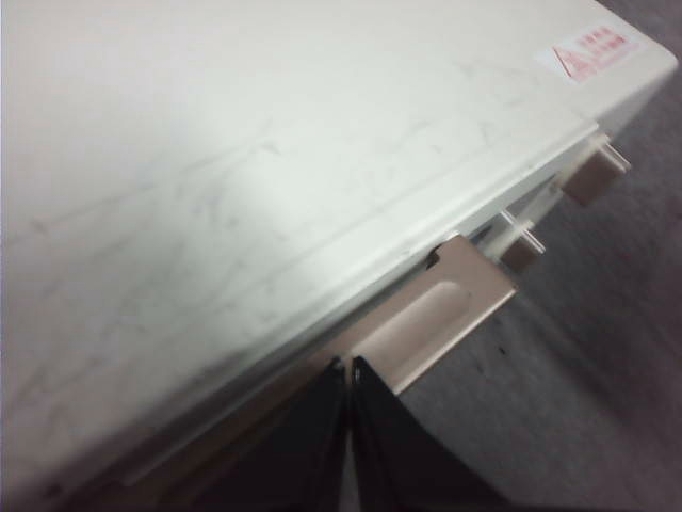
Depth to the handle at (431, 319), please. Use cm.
14.0 centimetres.
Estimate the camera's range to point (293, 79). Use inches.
6.3 inches.
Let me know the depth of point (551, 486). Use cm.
31.4 centimetres.
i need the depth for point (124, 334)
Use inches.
4.3 inches.
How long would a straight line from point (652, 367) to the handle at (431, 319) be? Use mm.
321 millimetres.
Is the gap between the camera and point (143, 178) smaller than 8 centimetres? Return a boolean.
False
